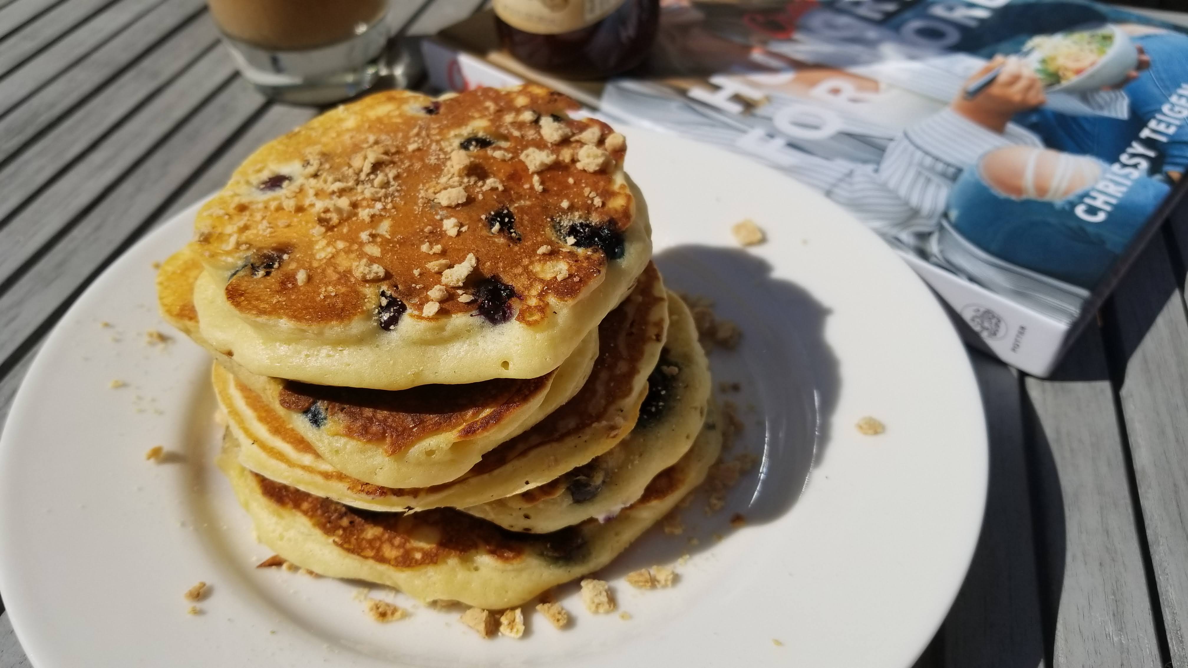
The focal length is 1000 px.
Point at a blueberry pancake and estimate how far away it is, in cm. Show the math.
Pixel: (447, 539)
Opposite edges: (258, 539), (703, 478)
Size in pixels = √((703 - 258)² + (539 - 478)²) = 449 px
Real size ≈ 10.2 cm
Depth = focal length × real size / size in pixels = 1000 × 10.2 / 449 = 22.7 cm
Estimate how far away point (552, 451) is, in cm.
21.9
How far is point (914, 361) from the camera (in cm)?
24.8
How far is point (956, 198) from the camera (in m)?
0.310
